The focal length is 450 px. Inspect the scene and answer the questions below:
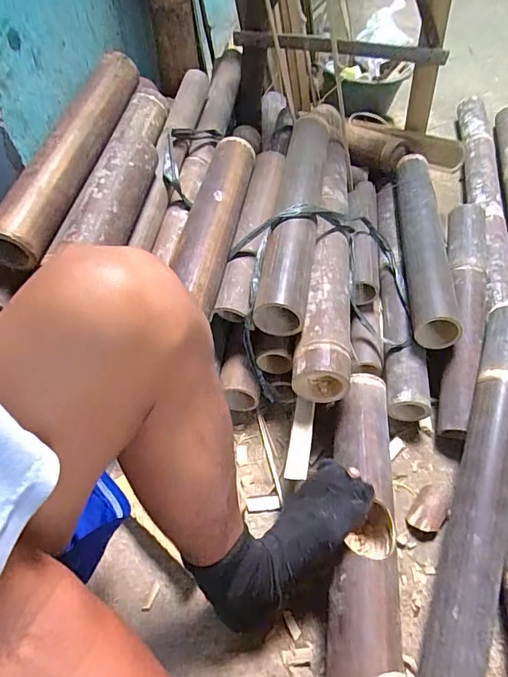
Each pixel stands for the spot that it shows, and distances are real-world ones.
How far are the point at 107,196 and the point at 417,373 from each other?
547mm

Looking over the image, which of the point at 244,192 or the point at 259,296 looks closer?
the point at 259,296

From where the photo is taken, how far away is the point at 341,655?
18.06 inches

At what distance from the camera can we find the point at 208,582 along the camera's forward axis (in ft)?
1.665

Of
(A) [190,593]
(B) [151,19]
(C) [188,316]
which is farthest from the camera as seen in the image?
(B) [151,19]

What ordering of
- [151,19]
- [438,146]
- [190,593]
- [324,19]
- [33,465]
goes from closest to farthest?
[33,465] < [190,593] < [438,146] < [151,19] < [324,19]

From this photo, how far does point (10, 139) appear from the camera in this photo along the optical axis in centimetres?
72.2

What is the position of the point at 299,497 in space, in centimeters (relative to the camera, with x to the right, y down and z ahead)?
(5.8, 20.2, 56.2)

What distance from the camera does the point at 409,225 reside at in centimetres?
84.2

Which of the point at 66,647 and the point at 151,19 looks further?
the point at 151,19

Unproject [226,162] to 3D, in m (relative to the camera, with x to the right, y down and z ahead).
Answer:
(-0.051, -0.325, 0.826)

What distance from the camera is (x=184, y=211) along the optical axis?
2.601ft

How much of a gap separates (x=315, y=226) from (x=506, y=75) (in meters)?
1.239

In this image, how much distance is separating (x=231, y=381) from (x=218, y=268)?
0.576 ft

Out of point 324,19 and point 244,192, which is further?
point 324,19

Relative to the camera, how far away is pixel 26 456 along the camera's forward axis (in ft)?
0.839

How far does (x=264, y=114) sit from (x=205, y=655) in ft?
3.702

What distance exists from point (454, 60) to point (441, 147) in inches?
34.04

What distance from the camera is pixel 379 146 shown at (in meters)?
1.008

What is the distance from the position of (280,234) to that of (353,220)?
0.642 feet

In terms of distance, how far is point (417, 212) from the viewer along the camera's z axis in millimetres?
831

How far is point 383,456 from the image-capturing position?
606 millimetres

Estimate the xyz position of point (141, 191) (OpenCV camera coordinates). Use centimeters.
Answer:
(-17.0, -22.4, 68.8)
